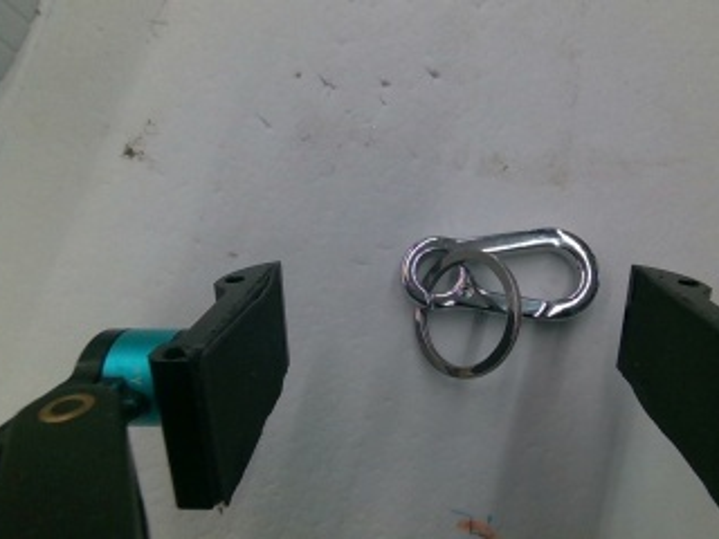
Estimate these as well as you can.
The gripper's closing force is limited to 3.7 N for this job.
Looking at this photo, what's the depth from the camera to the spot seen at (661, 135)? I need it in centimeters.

12.3

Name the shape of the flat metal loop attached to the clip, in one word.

Round

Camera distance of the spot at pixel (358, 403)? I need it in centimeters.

12.1

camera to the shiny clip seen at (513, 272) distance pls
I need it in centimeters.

12.2

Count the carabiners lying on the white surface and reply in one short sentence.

There is one carabiner on the surface.

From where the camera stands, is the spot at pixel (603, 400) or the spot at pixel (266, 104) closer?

spot at pixel (603, 400)

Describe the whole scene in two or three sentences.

A shiny silver carabiner with a metal key ring attached lies on a white surface marked with a few dark specks. Two black gripper fingers reach in from the left and right, and the left one has a bright teal part behind it. A small orange mark is visible near the bottom edge.

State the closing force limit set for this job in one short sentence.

The closing force limit is 3.7 N.

